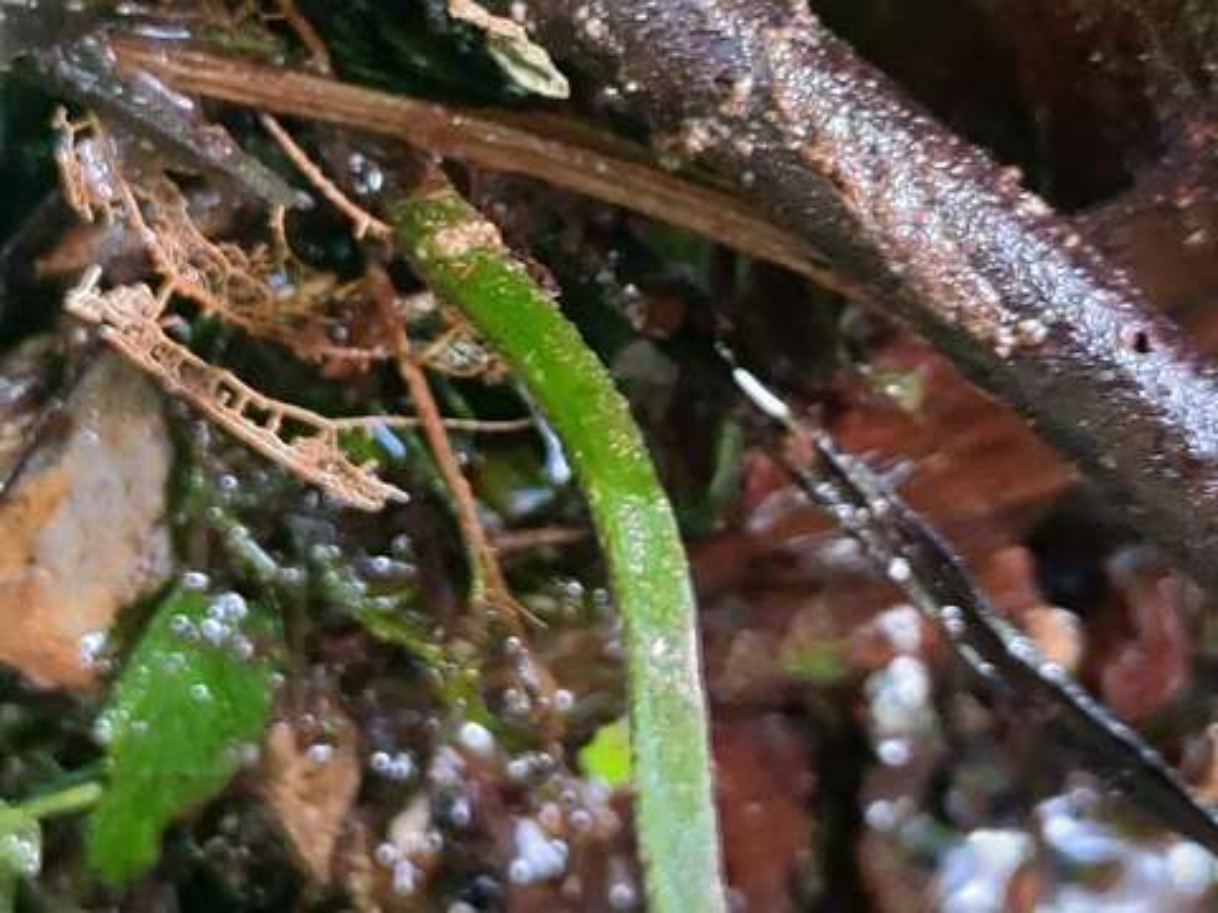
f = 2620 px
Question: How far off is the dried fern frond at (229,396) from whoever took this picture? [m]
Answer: 0.194 meters

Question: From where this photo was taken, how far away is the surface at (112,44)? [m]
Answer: 0.189 meters

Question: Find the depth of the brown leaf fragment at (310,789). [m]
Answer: 0.199 meters

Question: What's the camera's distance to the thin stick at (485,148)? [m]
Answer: 0.195 meters

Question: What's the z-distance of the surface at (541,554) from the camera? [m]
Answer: 0.200 meters

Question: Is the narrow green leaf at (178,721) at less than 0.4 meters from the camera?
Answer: yep

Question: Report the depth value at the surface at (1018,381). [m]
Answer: 0.174 meters

